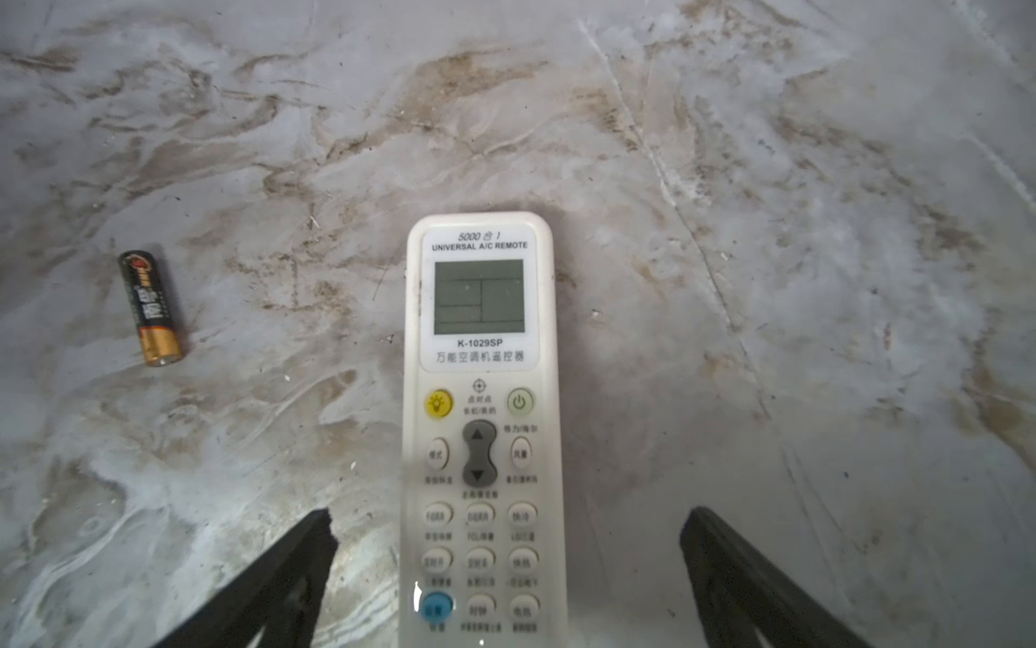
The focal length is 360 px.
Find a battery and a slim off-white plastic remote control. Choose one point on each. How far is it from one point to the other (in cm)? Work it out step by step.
Battery: pixel (138, 266), depth: about 14.0 cm
Slim off-white plastic remote control: pixel (483, 590), depth: about 11.1 cm
Offset across the image: about 16.6 cm
Depth offset = 14.0 - 11.1 = 2.9 cm
Distance = sqrt(offset across the image^2 + depth offset^2) = sqrt(16.6^2 + 2.9^2) = 16.9 cm
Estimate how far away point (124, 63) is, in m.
0.163
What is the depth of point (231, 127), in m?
0.156
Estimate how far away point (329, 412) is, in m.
0.136
